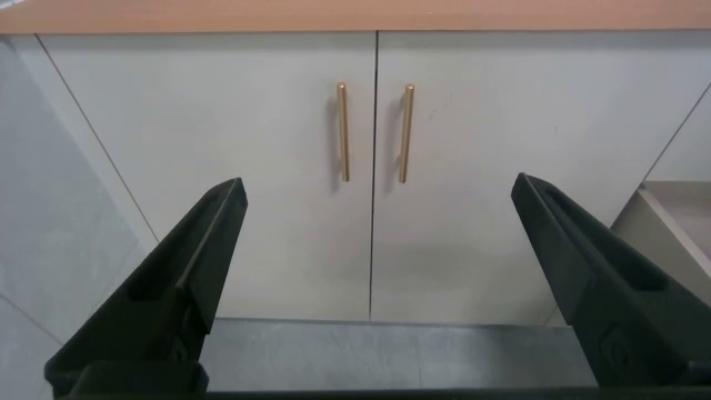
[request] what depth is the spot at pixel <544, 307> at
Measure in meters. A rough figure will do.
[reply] about 0.75m
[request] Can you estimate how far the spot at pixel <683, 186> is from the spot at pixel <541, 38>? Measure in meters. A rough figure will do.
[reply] about 0.35m
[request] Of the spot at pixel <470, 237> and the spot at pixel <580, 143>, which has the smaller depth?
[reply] the spot at pixel <580, 143>
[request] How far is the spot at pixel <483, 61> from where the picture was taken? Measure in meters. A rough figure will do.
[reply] about 0.39m
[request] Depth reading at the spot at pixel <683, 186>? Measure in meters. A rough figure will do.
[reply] about 0.52m
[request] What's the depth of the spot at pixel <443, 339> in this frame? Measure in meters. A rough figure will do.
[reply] about 0.88m
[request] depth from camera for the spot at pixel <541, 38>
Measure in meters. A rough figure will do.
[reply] about 0.37m
